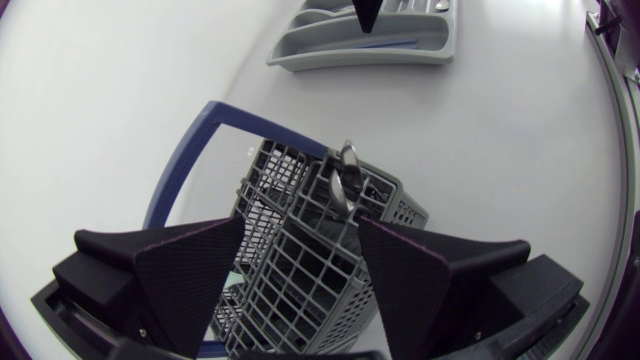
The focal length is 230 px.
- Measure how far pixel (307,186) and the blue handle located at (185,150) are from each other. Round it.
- 0.09 m
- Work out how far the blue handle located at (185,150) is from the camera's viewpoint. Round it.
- 0.10 m
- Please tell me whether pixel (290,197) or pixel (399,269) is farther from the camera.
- Pixel (290,197)
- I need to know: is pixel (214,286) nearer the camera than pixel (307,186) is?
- Yes
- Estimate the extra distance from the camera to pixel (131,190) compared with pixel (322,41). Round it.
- 0.09 m
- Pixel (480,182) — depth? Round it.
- 0.18 m
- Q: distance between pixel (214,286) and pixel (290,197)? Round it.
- 0.10 m
